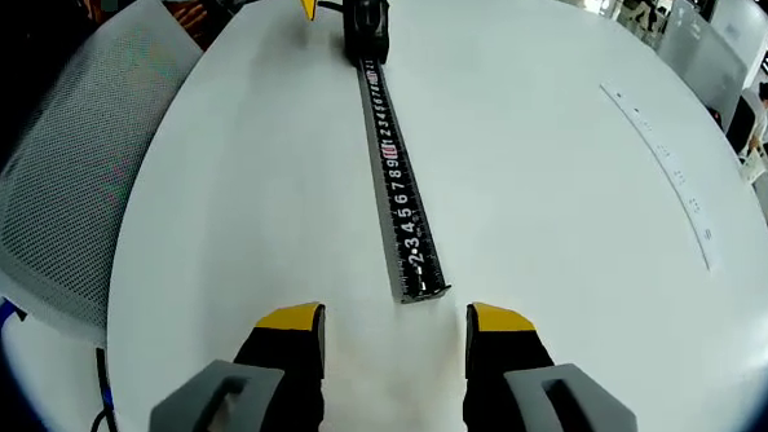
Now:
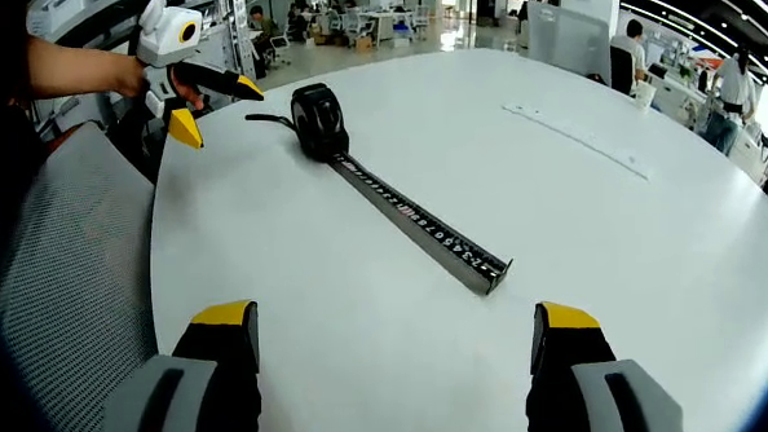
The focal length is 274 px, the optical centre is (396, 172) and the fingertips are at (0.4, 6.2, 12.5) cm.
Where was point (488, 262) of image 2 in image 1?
[427, 267]
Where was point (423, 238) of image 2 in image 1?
[381, 195]
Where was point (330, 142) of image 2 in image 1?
[367, 46]
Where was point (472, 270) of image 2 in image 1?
[401, 267]
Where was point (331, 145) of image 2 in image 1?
[367, 49]
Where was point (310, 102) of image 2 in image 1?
out of view
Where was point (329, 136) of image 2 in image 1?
[368, 39]
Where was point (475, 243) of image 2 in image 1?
[430, 234]
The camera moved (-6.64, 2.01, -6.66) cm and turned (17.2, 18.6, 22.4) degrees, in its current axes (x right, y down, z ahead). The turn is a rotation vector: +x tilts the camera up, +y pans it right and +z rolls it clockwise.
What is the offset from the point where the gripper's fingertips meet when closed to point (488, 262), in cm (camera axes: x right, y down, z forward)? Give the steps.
Same point in image 1: (427, 267)
Lens distortion: small
Without the rotation = (427, 267) rotated by (-17.2, -18.6, -22.4) degrees = (394, 366)
Shift in y = 366 - 262 = 104 px
Pixels from centre = 366 - 172 = 194 px
Depth = (focal length · move down - pixels from centre · move ahead) / shift = (274 · 2.01 - 194 · (-6.66)) / 104 = (550.74 - (-1292.04)) / 104 = 1842.78 / 104 = 17.7 cm
Right of the camera ≈ 6.4 cm
Down from the camera ≈ 6.3 cm
From the fingertips = (right, down, depth) - fingertips = (6.4, 6.3, 17.7) - (0.4, 6.2, 12.5) = (6.0, 0.1, 5.2) cm
Between the fingers? no
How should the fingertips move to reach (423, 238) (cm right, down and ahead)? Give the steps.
Same point in image 1: (381, 195)
Lens distortion: small
Without the rotation = (381, 195) rotated by (-17.2, -18.6, -22.4) degrees = (313, 310)
Shift in x = 313 - 423 = -110 px
Pixels from centre = 313 - 396 = -83 px
Depth = (focal length · move right - pixels from centre · move ahead) / shift = (274 · (-6.64) - (-83) · (-6.66)) / (-110) = (-1819.36 - 552.78) / (-110) = -2372.14 / (-110) = 21.6 cm
Right of the camera = (x - centre x) · depth / focal length = (423 - 396) · 21.6 / 274 = 2.1 cm
Down from the camera = (y - centre y) · depth / focal length = (238 - 172) · 21.6 / 274 = 5.2 cm
From the fingertips = (right, down, depth) - fingertips = (2.1, 5.2, 21.6) - (0.4, 6.2, 12.5) = (1.7, -1.0, 9.1) cm
Between the fingers? no
